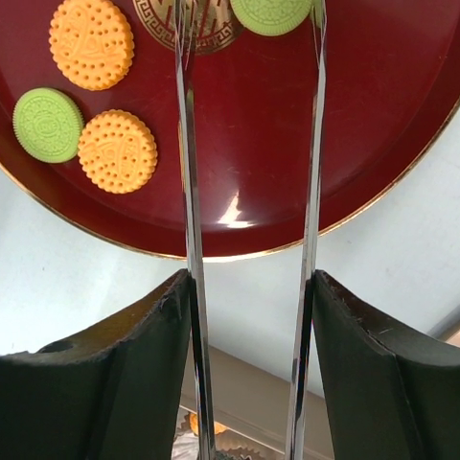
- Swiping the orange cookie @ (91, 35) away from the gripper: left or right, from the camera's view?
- left
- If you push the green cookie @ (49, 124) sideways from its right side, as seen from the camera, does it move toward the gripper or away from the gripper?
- away from the gripper
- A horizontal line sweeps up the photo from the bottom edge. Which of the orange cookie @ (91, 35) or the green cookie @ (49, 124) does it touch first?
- the green cookie
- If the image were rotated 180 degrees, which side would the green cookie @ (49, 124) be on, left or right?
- right
